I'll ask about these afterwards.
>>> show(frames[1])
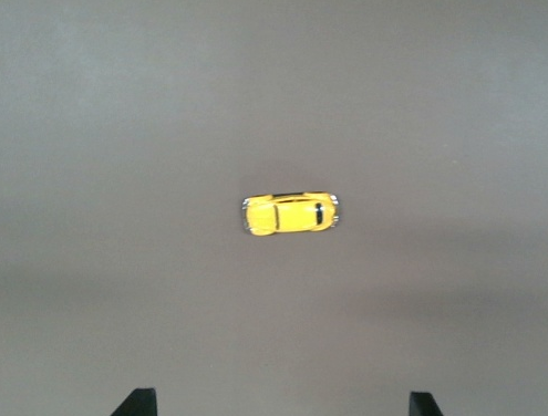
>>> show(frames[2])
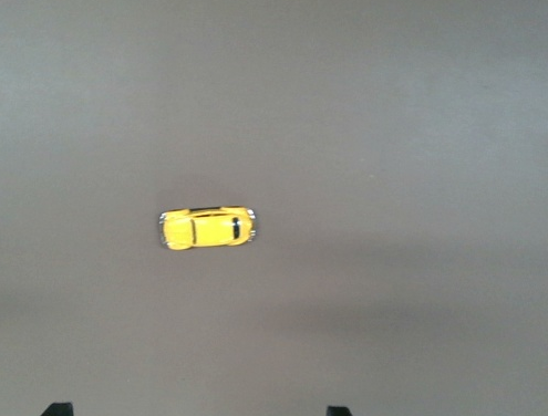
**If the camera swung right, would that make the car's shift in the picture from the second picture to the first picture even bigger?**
no

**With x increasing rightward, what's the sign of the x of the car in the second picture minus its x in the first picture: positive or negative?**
negative

